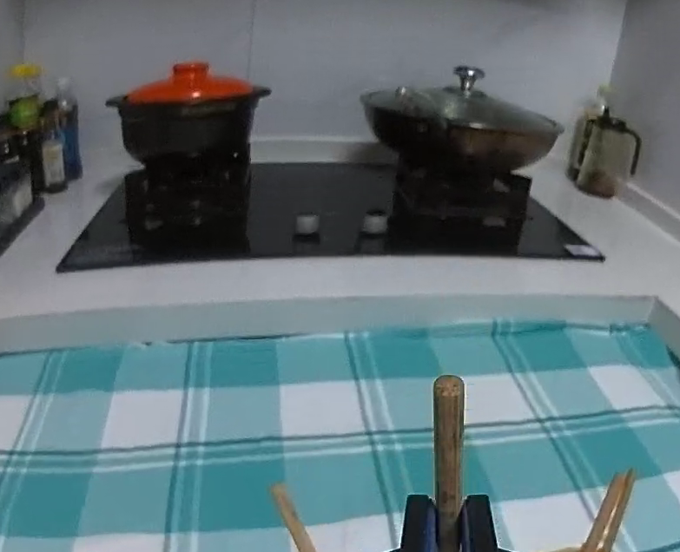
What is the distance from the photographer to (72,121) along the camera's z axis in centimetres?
91.4

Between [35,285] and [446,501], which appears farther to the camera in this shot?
[35,285]

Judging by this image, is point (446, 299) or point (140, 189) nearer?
point (446, 299)

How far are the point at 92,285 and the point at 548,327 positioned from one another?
0.550 meters

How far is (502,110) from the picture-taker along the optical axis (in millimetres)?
764

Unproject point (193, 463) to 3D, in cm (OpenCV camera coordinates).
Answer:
(-12.8, 15.0, 42.0)

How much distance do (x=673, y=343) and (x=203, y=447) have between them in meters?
0.564

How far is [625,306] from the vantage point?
62.5 cm

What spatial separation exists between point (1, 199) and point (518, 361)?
0.759 m

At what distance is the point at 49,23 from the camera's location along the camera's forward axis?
2.855 feet

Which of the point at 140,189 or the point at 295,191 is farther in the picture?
the point at 295,191

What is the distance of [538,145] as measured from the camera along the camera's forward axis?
73.6 centimetres

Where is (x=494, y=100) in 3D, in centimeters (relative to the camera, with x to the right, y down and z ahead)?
(23.0, -28.5, 79.5)

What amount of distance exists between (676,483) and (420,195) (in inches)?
21.76

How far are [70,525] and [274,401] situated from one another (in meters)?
0.223

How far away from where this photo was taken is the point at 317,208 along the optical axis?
30.97 inches

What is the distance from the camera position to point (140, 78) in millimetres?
959

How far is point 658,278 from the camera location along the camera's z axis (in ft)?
2.214

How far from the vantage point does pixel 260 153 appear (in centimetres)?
104.2

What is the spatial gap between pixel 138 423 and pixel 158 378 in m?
0.066

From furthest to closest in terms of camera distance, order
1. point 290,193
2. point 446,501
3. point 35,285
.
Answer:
point 290,193
point 35,285
point 446,501

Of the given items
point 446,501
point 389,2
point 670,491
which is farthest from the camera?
point 389,2

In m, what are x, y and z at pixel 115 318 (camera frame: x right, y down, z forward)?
(-0.245, 0.036, 0.546)
